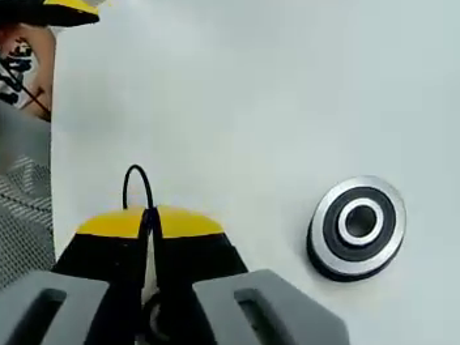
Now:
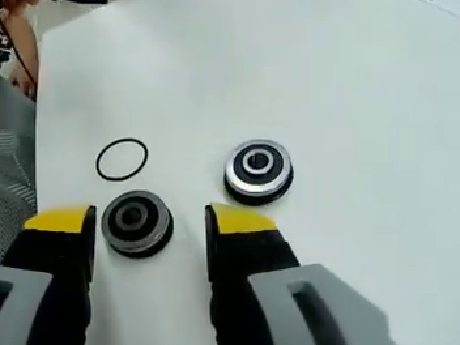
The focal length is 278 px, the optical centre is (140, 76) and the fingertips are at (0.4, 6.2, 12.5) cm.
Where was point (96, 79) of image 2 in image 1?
[114, 84]
